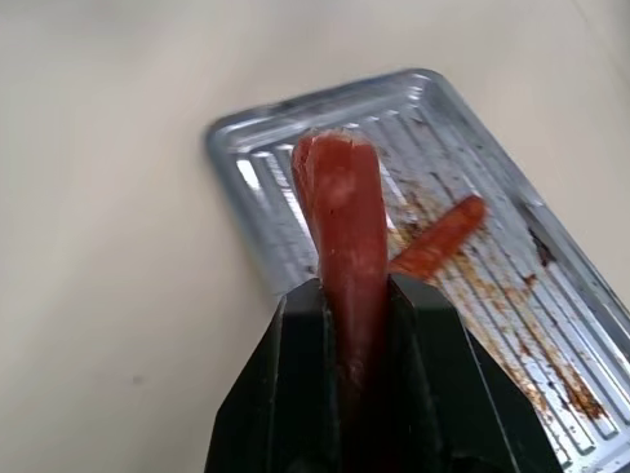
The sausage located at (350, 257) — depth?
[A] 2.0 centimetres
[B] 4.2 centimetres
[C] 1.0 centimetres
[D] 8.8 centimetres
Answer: [D] 8.8 centimetres
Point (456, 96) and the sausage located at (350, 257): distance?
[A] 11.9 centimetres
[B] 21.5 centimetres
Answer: [B] 21.5 centimetres
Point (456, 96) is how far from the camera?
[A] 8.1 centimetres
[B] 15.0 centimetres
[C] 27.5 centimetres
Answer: [C] 27.5 centimetres
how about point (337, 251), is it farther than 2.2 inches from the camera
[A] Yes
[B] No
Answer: [A] Yes
